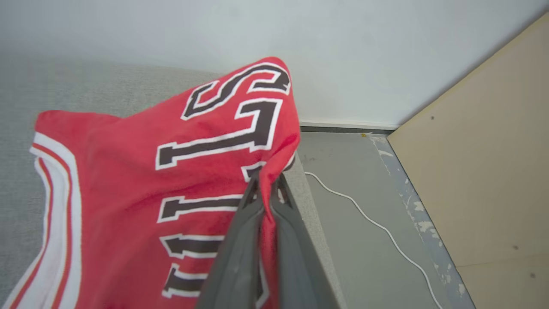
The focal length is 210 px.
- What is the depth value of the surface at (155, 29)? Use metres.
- 0.389 metres
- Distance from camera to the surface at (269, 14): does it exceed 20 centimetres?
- yes
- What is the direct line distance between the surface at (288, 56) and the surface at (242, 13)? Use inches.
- 5.5 inches
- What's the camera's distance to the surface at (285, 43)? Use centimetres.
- 47.2 centimetres
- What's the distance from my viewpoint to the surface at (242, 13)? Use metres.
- 0.402 metres
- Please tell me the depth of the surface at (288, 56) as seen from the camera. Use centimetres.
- 50.1 centimetres
